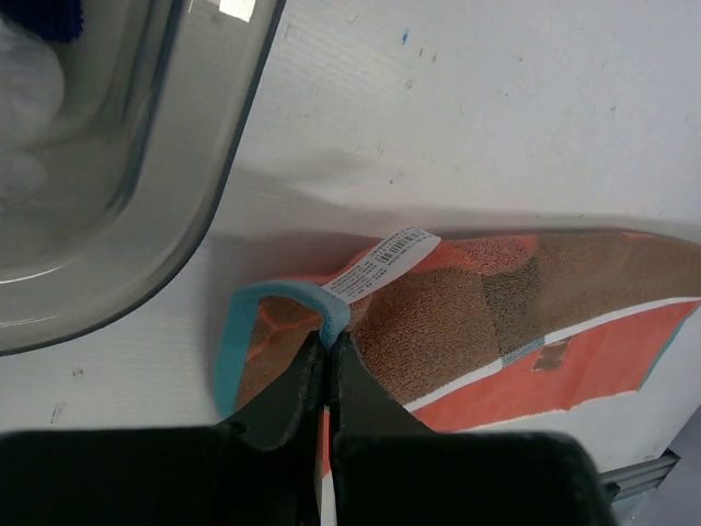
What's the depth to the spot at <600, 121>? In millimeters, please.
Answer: 260
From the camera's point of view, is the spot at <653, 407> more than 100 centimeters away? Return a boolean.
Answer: false
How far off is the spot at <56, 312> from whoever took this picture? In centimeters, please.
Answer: 8.1
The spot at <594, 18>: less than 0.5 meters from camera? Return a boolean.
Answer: true
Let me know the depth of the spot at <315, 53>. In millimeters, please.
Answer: 167
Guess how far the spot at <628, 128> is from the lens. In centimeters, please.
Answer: 27.4
